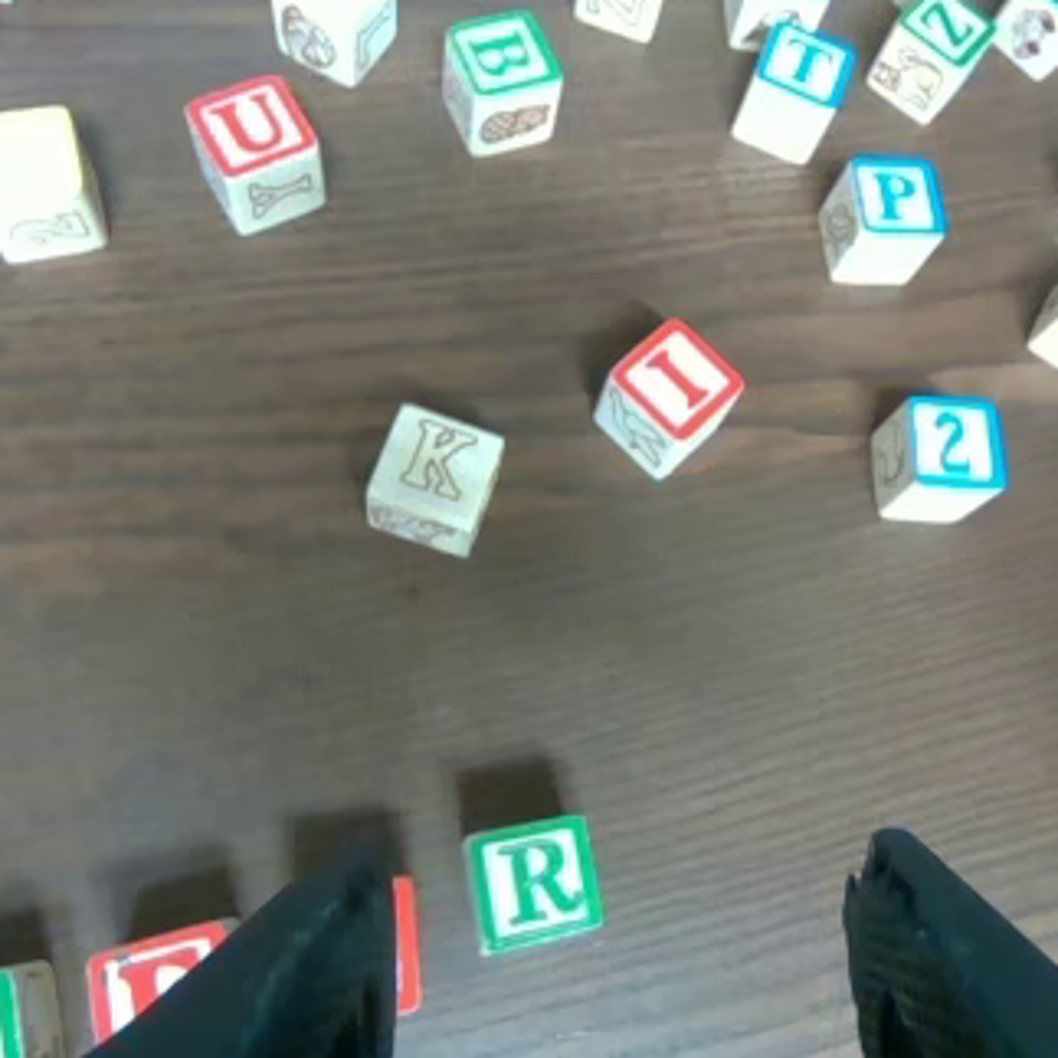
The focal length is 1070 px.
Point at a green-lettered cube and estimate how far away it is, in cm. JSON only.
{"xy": [532, 859], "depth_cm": 26.2}
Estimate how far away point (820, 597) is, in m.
0.331
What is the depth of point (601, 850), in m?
0.294
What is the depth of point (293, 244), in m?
0.337
